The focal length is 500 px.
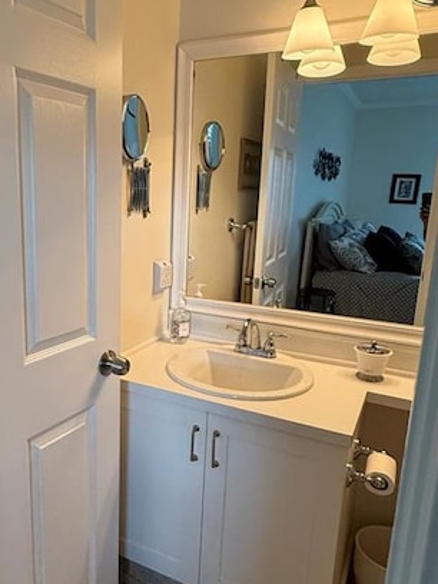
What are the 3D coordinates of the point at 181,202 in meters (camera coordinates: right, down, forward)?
(-0.17, -0.35, 1.97)

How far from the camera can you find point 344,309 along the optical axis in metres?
1.84

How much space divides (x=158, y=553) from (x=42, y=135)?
1.37 meters

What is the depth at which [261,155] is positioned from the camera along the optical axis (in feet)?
6.19

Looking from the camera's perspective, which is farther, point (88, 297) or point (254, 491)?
point (254, 491)

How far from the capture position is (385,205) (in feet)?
5.76

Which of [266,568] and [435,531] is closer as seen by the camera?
[435,531]

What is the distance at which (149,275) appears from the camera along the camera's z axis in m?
1.88

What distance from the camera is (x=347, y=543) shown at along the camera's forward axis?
1.77m

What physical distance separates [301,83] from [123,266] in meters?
0.87

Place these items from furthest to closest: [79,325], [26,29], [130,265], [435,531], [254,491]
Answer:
[130,265]
[254,491]
[79,325]
[26,29]
[435,531]

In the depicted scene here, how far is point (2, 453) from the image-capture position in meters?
0.98

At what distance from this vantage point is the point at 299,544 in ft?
4.69

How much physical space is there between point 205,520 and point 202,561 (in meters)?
0.15

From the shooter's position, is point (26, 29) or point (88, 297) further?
point (88, 297)

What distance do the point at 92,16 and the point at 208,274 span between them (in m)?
1.09

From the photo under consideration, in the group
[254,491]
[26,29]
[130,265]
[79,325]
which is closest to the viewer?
[26,29]

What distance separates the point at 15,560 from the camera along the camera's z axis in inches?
41.0

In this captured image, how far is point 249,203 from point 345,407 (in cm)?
83

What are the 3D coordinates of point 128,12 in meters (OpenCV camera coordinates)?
(-0.30, -0.88, 1.57)

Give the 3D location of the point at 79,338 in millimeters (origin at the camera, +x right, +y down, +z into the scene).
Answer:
(-351, 116, 1185)

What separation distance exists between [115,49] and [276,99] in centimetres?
79

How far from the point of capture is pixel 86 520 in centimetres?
129
